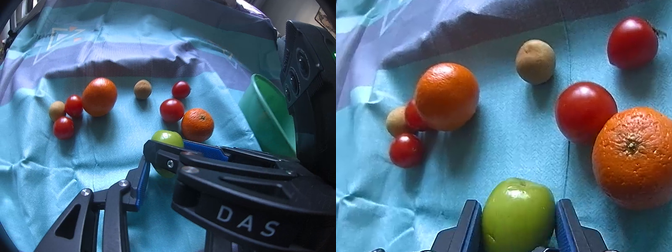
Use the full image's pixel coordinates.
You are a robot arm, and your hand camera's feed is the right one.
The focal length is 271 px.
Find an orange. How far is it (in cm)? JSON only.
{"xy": [446, 96], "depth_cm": 15.9}
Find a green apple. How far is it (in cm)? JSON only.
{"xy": [518, 221], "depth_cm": 10.6}
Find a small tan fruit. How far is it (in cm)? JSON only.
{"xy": [398, 121], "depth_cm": 20.1}
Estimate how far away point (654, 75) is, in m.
0.132
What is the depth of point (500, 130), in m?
0.174
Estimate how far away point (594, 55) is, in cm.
15.7
